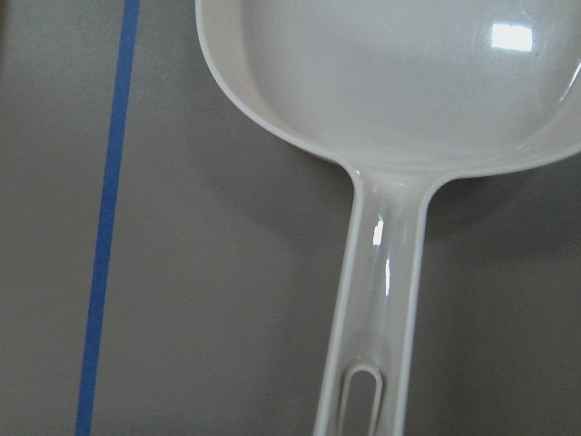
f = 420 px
How far from the camera would you say the surface at (494,16) is?
23.3 centimeters.
What's the camera depth reading for the surface at (24,88)?
27.1 centimeters.
Along the camera's depth axis, how much farther is the surface at (81,377) than the surface at (365,305)?
6.8 centimeters.
i need the depth for the surface at (103,121)
26.3 centimeters.
I want to know how far the surface at (104,413) is from the camera.
25.8 centimeters.
Is the surface at (248,78) out past 57 centimeters from the camera? Return a boolean.
False
